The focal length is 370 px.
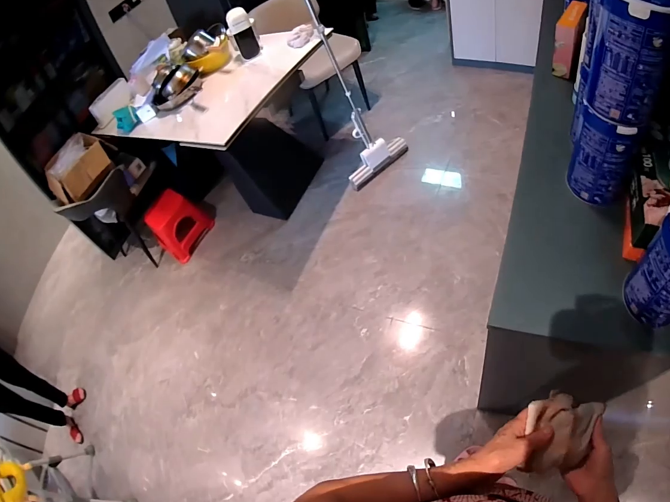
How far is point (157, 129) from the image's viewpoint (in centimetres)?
147.0

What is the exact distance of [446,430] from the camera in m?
1.133

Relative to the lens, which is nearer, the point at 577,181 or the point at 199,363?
the point at 577,181

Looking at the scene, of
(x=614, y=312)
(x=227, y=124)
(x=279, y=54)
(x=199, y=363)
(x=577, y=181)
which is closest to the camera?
(x=614, y=312)

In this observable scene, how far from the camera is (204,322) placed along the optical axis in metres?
1.707

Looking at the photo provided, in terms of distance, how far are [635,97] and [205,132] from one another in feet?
4.203

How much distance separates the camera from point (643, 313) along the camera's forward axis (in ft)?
1.077

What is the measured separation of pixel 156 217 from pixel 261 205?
60.5cm

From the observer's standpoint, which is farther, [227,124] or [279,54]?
[279,54]

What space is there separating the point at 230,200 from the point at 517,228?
186.1cm

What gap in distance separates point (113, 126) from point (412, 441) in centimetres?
190.5

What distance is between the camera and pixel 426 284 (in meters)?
1.449

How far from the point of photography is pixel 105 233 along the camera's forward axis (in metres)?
1.989

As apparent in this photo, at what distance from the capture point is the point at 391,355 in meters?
1.382

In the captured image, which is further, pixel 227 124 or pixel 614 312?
pixel 227 124

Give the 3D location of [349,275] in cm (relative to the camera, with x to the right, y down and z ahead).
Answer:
(6.2, 10.6, 161.0)

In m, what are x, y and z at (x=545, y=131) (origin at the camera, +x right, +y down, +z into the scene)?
(0.365, -0.213, 0.550)

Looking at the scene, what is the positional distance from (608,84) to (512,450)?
0.458 metres

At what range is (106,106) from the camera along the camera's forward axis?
1468 millimetres

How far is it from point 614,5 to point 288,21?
7.053 feet

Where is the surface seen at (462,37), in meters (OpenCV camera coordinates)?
(0.747, -1.366, 1.956)

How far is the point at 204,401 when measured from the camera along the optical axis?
1.470 meters

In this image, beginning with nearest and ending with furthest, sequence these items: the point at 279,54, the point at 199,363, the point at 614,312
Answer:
1. the point at 614,312
2. the point at 279,54
3. the point at 199,363
